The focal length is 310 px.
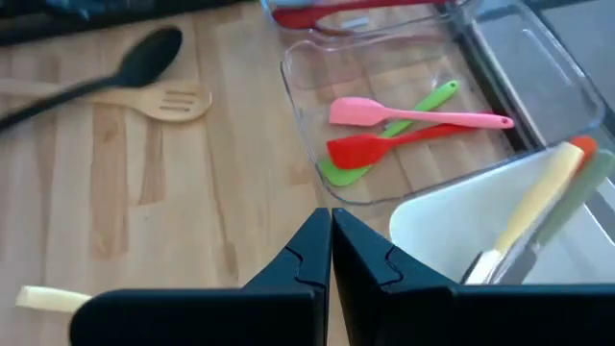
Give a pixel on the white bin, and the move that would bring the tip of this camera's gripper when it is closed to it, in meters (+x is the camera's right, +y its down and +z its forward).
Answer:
(461,226), offset (0.151, 0.039, 0.214)

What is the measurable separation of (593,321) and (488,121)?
369 mm

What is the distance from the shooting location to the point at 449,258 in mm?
314

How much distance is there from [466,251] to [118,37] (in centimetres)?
52.5

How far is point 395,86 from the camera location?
0.40 m

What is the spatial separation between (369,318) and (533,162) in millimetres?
279

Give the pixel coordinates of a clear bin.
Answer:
(404, 106)

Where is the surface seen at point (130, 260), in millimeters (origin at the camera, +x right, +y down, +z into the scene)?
(-184, 95, 325)

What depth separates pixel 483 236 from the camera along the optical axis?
31.9cm

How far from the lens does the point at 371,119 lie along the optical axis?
0.37 m

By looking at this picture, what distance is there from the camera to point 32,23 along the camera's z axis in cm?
43.3

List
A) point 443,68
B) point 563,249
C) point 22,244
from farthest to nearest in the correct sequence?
point 443,68, point 22,244, point 563,249

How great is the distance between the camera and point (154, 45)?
1.310ft

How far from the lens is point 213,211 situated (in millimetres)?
344

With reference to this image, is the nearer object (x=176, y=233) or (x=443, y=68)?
(x=176, y=233)

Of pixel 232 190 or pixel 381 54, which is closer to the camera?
pixel 232 190

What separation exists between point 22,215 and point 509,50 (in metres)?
0.59

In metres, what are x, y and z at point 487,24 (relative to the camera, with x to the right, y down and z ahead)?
(0.230, -0.184, 0.391)

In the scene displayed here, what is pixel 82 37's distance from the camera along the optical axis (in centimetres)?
44.5
